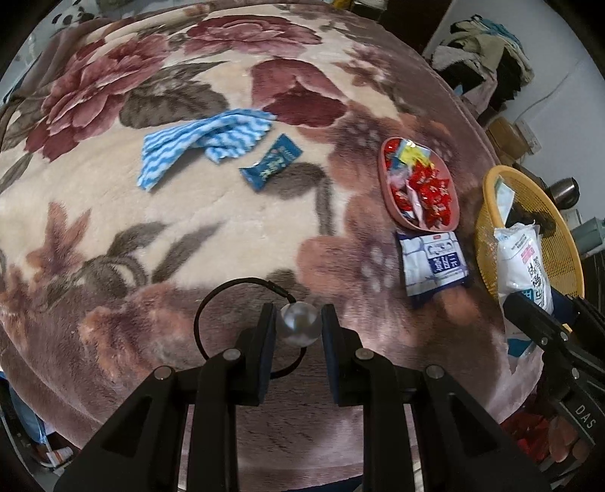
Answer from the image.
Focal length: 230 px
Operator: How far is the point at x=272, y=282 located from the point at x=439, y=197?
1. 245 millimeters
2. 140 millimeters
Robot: 1.
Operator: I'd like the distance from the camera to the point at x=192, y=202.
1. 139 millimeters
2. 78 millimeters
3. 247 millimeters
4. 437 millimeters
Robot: 3.
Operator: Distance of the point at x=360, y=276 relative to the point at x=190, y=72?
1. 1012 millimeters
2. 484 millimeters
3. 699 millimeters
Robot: 2.
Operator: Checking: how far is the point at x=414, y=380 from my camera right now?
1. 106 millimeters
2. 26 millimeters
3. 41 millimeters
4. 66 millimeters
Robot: 4.
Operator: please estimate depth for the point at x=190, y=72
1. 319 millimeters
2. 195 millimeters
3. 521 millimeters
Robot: 1.
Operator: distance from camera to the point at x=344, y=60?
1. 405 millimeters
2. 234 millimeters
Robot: 1.
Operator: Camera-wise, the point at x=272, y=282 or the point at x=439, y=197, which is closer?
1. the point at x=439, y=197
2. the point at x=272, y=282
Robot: 2.
